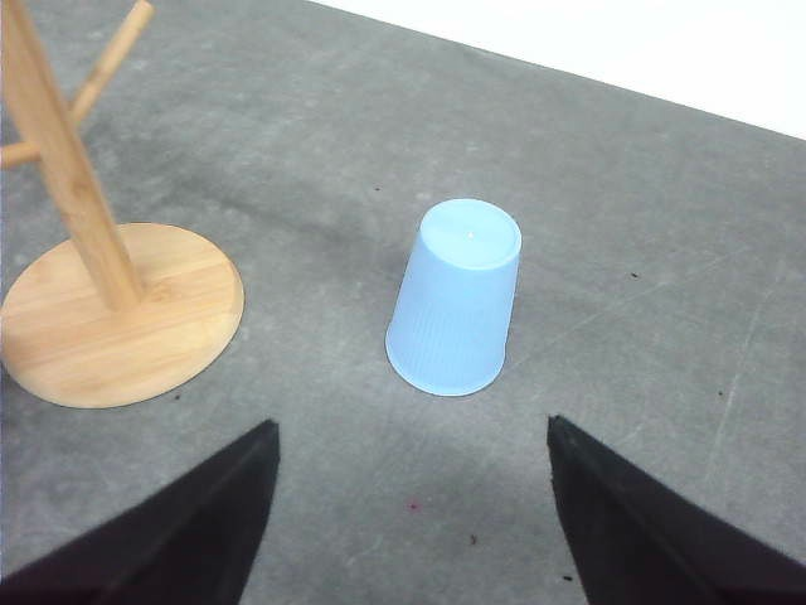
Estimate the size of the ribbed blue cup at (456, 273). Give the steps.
Real size ~ 12.5 cm
Endpoints: (438, 393), (468, 200)
Size in the image = sqrt((468 - 438)**2 + (393 - 200)**2) = 195 px
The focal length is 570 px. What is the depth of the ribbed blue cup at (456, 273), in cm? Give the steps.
Distance = focal length * real size / size in the image = 570 * 12.5 / 195 = 36.5 cm
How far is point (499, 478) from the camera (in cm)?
34.1
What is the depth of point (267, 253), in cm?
43.9
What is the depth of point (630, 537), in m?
0.087
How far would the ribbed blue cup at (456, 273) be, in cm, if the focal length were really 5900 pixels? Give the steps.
Distance = focal length * real size / size in the image = 5900 * 12.5 / 195 = 378.2 cm
